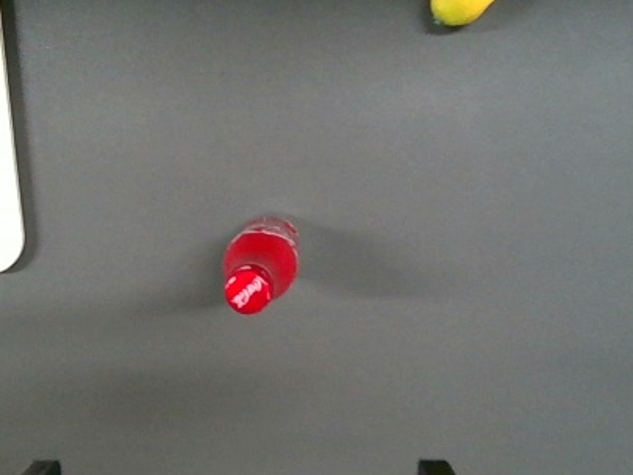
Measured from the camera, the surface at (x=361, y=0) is 500 millimeters away.
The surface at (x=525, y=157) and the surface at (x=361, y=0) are 188 millimeters apart.
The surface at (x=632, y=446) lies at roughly 562 millimeters from the camera.
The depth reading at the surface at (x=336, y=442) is 556 millimeters.
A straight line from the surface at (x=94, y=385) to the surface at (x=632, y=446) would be 499 millimeters long.
